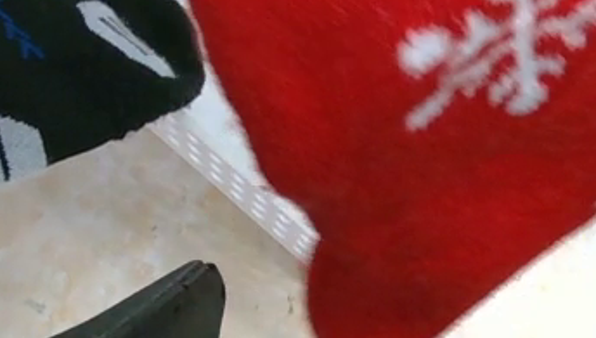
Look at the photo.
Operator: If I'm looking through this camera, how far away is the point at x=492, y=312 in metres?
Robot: The camera is 0.427 metres from the point at x=492, y=312.
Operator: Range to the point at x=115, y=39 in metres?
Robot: Somewhere near 0.317 metres.
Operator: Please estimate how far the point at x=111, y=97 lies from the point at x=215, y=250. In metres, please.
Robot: Roughly 0.139 metres.
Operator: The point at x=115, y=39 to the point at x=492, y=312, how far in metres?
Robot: About 0.255 metres apart.
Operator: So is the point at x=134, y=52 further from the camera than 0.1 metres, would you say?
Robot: Yes.
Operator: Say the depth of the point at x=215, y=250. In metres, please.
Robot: It's roughly 0.420 metres from the lens.
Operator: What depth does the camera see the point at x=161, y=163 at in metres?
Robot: Estimated at 0.433 metres.
